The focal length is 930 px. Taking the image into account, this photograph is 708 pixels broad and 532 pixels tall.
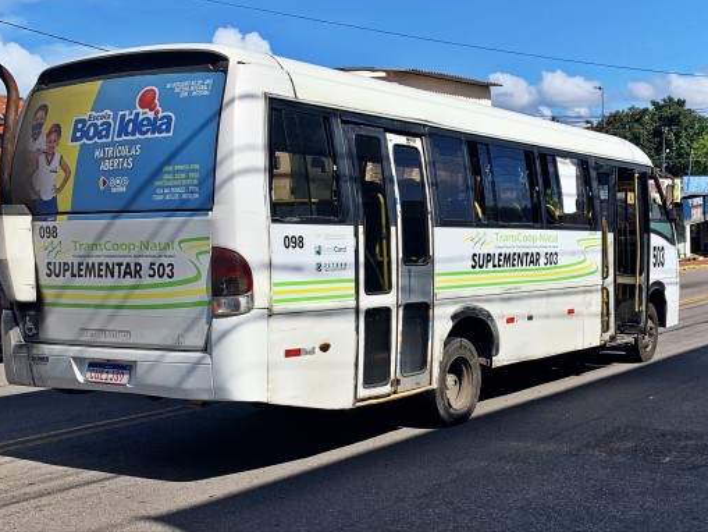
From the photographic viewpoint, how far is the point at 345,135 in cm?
715

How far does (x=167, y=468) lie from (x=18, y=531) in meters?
1.61

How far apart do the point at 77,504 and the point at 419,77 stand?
133 ft

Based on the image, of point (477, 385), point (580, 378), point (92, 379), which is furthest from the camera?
point (580, 378)

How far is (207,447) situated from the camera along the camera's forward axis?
307 inches

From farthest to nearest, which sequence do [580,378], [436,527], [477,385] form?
[580,378] > [477,385] > [436,527]

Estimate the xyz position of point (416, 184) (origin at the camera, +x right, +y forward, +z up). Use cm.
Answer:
(54, 792, 70)

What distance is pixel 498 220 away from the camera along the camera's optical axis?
360 inches

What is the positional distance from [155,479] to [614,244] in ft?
22.8

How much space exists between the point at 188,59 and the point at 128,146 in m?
0.77

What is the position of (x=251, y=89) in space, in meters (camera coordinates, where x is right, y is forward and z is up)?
(-0.71, 6.34, 1.21)

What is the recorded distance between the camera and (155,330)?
6.47 m

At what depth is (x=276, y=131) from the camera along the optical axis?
6.50m

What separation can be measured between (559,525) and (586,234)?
585cm

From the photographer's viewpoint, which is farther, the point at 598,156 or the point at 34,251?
the point at 598,156

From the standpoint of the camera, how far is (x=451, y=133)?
8.54 meters

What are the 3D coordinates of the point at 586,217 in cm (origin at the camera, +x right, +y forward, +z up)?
(274, 1095, 57)

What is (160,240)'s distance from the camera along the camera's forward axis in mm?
6416

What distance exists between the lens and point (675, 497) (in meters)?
6.19

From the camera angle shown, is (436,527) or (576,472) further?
(576,472)

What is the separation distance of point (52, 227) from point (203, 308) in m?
1.64

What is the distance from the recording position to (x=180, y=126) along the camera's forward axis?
6.47 m

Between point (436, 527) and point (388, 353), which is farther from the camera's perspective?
point (388, 353)
